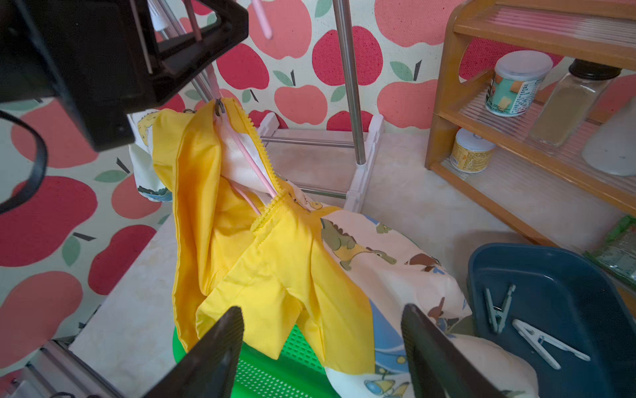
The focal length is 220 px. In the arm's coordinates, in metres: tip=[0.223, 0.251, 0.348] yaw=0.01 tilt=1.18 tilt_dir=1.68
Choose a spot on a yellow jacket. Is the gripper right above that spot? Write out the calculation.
Yellow jacket: pixel (252, 272)
Going straight down, the gripper lands at: (372, 374)
Offset right in the image ≈ -0.079 m
Offset up in the image ≈ 0.054 m
Image right, in the arm's axes = (cos(yaw), sin(yaw)) = (cos(0.01), sin(0.01)) = (1.000, 0.010)
Image up, in the arm's axes = (-sin(yaw), cos(yaw)) = (-0.010, 1.000)
Move = offset right × image right + offset up × image up = -0.079 × (1.000, 0.010) + 0.054 × (-0.010, 1.000) = (-0.080, 0.053) m
Target = tip + move = (0.223, 0.251) + (-0.080, 0.053) = (0.143, 0.304) m
Length of the move = √((-0.080)² + 0.053²) = 0.096 m
Lined up (within 0.02 m)? 0.096 ≥ 0.02, so no
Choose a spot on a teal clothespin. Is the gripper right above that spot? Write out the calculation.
Teal clothespin: pixel (498, 314)
Going straight down, the gripper lands at: (372, 374)
Offset right in the image ≈ 0.201 m
Offset up in the image ≈ 0.067 m
Image right, in the arm's axes = (cos(yaw), sin(yaw)) = (cos(0.01), sin(0.01)) = (1.000, 0.010)
Image up, in the arm's axes = (-sin(yaw), cos(yaw)) = (-0.010, 1.000)
Move = offset right × image right + offset up × image up = 0.201 × (1.000, 0.010) + 0.067 × (-0.010, 1.000) = (0.200, 0.069) m
Target = tip + move = (0.223, 0.251) + (0.200, 0.069) = (0.423, 0.320) m
Length of the move = √(0.200² + 0.069²) = 0.212 m
Lined up (within 0.02 m)? 0.212 ≥ 0.02, so no
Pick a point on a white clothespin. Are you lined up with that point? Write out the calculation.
White clothespin: pixel (531, 333)
Going straight down, the gripper lands at: (372, 374)
Offset right in the image ≈ 0.235 m
Offset up in the image ≈ 0.043 m
Image right, in the arm's axes = (cos(yaw), sin(yaw)) = (cos(0.01), sin(0.01)) = (1.000, 0.010)
Image up, in the arm's axes = (-sin(yaw), cos(yaw)) = (-0.010, 1.000)
Move = offset right × image right + offset up × image up = 0.235 × (1.000, 0.010) + 0.043 × (-0.010, 1.000) = (0.235, 0.045) m
Target = tip + move = (0.223, 0.251) + (0.235, 0.045) = (0.458, 0.296) m
Length of the move = √(0.235² + 0.045²) = 0.239 m
Lined up (within 0.02 m)? 0.239 ≥ 0.02, so no
